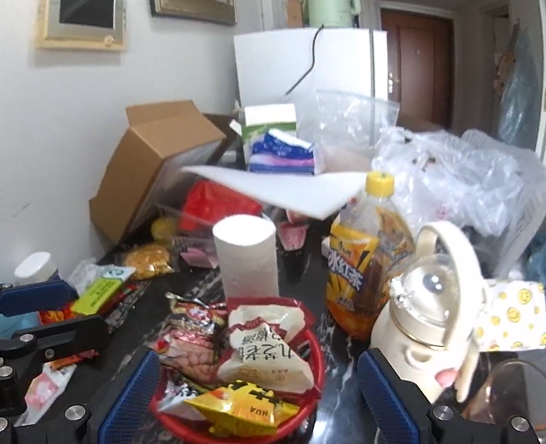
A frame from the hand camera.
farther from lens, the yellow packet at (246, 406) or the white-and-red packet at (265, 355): The white-and-red packet.
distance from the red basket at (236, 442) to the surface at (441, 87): 395.2 centimeters.
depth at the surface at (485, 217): 45.7 centimeters.
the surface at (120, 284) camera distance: 41.6 centimeters.
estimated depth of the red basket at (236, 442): 18.7 centimeters.
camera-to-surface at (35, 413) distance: 23.0 centimeters.
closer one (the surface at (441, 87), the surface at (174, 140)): The surface at (174, 140).
